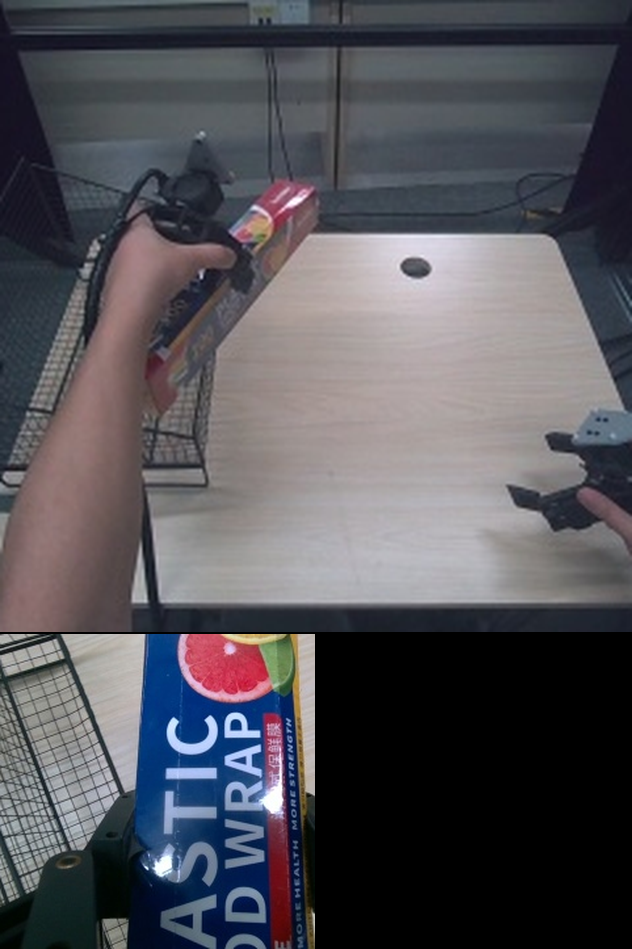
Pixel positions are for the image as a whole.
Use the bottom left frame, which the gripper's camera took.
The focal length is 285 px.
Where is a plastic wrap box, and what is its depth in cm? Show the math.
Location: (219, 805)
Edges: (137, 791), (303, 791)
Size in the image = 303 - 137 = 166 px
True size ≈ 4.7 cm
Distance from the camera = focal length × true size / size in the image = 285 × 4.7 / 166 = 8.1 cm
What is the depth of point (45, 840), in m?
0.291
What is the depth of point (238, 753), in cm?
8.2
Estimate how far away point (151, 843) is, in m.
0.079
